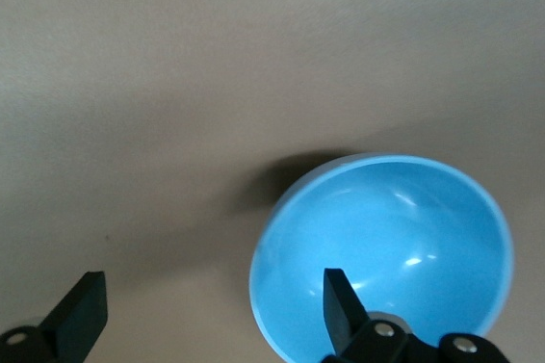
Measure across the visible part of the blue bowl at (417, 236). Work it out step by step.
Physical size ≈ 13.2 cm
Edges: (250, 272), (508, 233)
Apparent size = √((508 − 250)² + (272 − 233)²) = 261 px
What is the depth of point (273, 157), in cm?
23.0
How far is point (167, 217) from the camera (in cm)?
23.7
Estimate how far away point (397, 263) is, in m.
0.233
